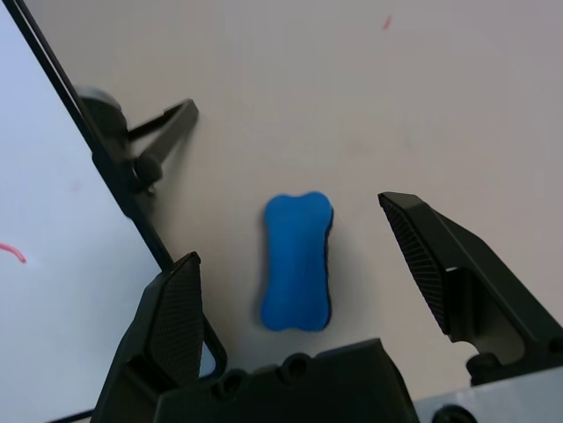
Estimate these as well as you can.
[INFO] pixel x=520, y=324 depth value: 6.3cm
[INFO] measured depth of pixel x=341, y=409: 5.6cm
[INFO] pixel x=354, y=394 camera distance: 5.8cm
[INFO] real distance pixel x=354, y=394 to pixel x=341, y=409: 0.3cm
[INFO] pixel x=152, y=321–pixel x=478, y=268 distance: 7.9cm
